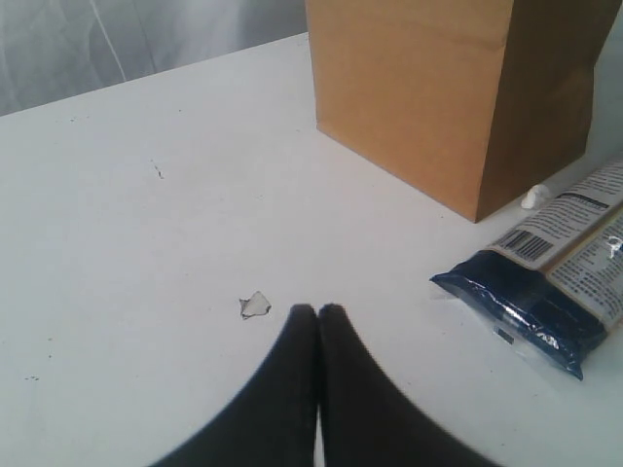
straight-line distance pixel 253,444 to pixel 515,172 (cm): 34.1
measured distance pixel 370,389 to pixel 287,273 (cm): 26.6
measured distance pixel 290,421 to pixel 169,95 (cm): 61.1
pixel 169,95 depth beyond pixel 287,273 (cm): 28.2
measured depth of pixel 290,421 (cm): 7.0
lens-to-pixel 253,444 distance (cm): 6.4
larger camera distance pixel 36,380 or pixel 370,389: pixel 36,380
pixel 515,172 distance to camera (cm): 35.9
